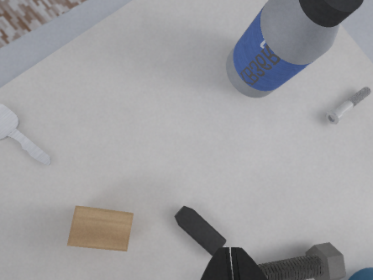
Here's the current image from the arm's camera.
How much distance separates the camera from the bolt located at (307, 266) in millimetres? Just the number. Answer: 195
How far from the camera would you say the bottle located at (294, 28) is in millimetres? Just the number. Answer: 161
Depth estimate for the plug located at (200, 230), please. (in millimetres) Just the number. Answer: 195
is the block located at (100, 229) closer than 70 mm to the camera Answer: nope
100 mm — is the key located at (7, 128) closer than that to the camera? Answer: nope
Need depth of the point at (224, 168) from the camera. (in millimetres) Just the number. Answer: 216
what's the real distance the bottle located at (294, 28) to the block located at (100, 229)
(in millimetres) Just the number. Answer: 149
